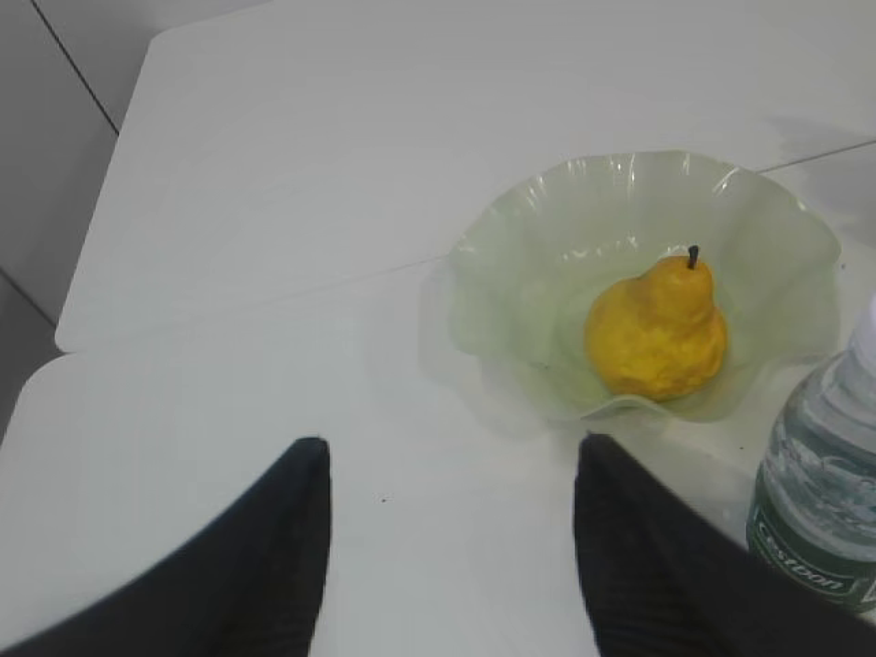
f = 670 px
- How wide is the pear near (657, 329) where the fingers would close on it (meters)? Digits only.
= 0.07
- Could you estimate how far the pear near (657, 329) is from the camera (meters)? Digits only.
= 0.34
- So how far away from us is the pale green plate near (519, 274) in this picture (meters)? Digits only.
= 0.45
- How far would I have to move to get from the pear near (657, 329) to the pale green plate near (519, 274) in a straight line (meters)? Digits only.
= 0.13
